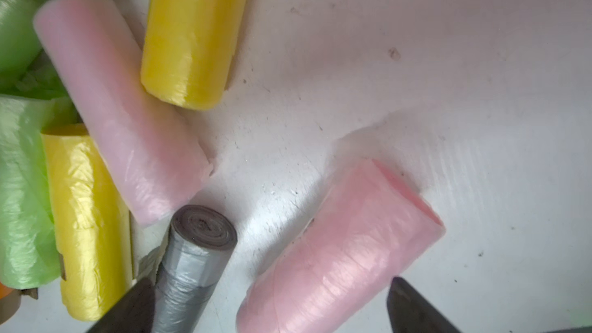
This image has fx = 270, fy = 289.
1. Looking at this image, if the gripper moves 1 inch forward, will the fingertips stop short of the pink roll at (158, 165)? (Y/N)
Y
2. Would the pink roll be described as being to the right of the gripper? (Y/N)
N
